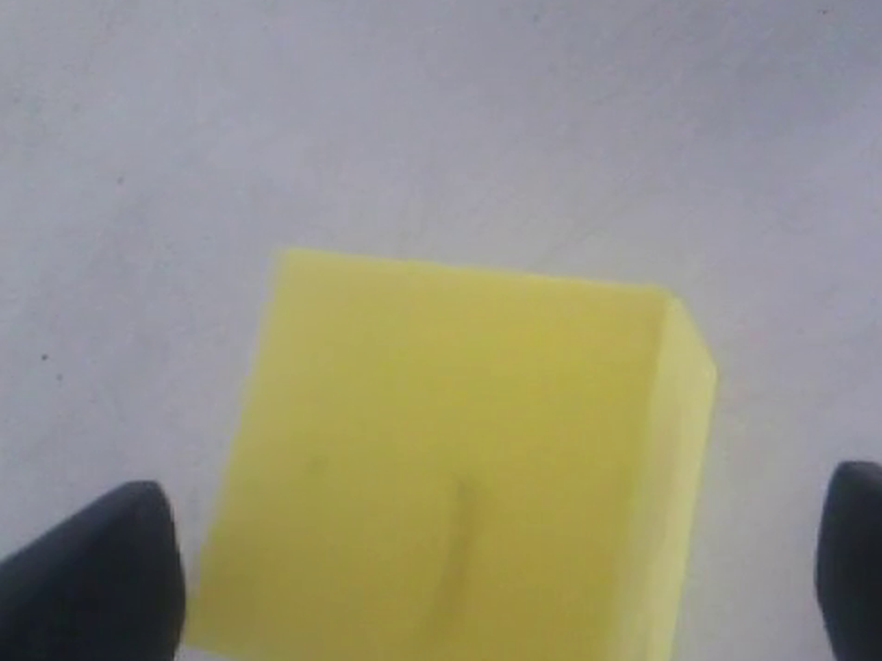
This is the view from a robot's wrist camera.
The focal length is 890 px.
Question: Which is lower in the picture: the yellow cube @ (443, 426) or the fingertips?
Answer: the fingertips

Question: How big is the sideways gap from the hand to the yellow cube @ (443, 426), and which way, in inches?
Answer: left 0.2

